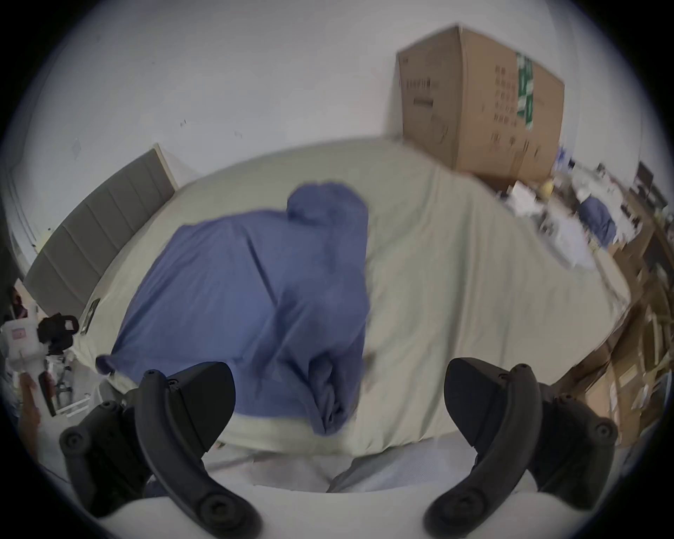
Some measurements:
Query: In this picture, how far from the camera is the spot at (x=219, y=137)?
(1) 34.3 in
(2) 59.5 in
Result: 1
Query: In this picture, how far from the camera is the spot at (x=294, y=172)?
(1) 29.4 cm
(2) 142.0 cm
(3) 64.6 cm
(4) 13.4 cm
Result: 3
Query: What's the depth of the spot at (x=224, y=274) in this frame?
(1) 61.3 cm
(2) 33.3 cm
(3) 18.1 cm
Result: 2
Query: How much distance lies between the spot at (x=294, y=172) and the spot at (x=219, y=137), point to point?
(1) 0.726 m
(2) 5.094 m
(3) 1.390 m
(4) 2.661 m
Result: 1
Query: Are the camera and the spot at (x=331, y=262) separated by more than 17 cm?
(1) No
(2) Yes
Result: 2
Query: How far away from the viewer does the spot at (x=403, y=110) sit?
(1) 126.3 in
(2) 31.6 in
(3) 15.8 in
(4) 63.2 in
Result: 2
